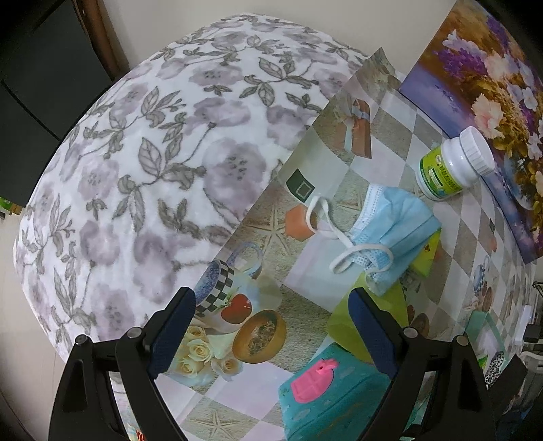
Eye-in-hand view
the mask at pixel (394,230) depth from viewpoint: 14.5 cm
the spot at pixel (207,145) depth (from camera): 19.1 cm
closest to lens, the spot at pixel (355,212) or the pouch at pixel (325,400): The pouch at pixel (325,400)
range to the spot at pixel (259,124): 20.1 cm
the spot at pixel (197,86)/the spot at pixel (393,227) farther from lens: The spot at pixel (197,86)
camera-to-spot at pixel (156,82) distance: 20.5 cm
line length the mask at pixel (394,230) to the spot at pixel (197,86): 27.5 cm
